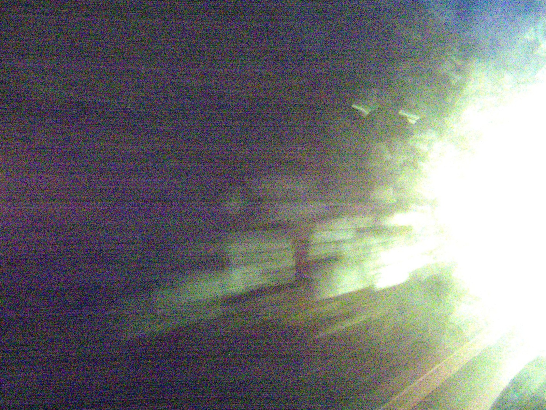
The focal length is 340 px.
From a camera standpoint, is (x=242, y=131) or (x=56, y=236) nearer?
(x=56, y=236)

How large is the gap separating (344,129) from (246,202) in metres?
2.56

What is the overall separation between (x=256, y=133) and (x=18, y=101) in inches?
94.8

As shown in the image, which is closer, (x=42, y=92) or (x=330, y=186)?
(x=42, y=92)

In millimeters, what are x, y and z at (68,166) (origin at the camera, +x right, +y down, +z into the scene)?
(-1648, -300, 2666)

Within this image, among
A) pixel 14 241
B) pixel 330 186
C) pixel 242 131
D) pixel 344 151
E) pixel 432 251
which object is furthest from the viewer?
pixel 432 251

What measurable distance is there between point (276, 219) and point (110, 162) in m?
1.94

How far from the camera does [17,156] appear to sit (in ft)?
7.97

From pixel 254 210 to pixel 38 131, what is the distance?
86.0 inches

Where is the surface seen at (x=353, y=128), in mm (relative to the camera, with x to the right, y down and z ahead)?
(1378, -1266, 5876)

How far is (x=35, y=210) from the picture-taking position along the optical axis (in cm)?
249

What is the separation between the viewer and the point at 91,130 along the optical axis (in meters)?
2.95

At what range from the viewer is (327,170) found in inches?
199

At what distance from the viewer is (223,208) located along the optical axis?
11.9 ft

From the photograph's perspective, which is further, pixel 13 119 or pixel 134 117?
pixel 134 117

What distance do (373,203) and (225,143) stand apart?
2.93 metres

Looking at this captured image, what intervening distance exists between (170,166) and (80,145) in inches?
31.2

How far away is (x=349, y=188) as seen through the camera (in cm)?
532

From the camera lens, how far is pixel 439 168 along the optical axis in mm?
7708

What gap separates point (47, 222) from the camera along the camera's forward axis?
8.34ft

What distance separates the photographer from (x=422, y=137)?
7.70 meters

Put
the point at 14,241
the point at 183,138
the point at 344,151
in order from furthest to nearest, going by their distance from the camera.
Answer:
1. the point at 344,151
2. the point at 183,138
3. the point at 14,241

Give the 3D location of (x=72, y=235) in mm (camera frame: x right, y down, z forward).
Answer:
(-1551, 229, 2561)
